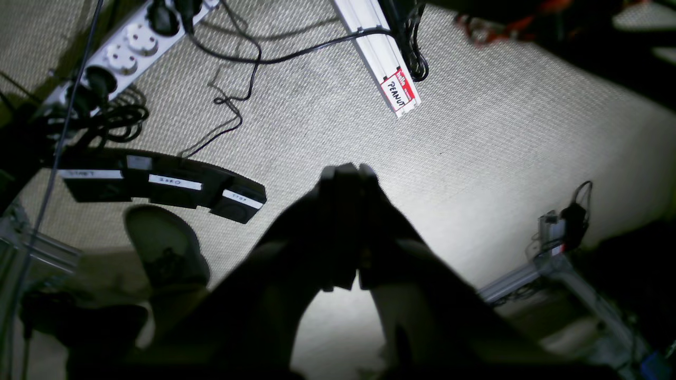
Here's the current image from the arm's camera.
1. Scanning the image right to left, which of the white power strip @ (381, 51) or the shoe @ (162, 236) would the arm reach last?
the shoe
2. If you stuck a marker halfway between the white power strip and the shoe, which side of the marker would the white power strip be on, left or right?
right
